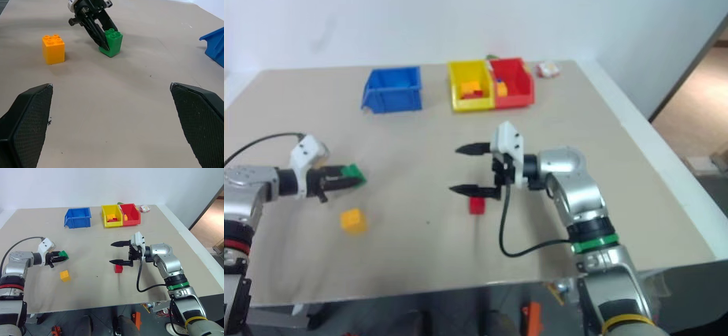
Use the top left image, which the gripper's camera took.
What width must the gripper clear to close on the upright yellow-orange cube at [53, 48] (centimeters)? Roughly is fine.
Roughly 4 cm.
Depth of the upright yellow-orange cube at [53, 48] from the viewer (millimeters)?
282 mm, roughly.
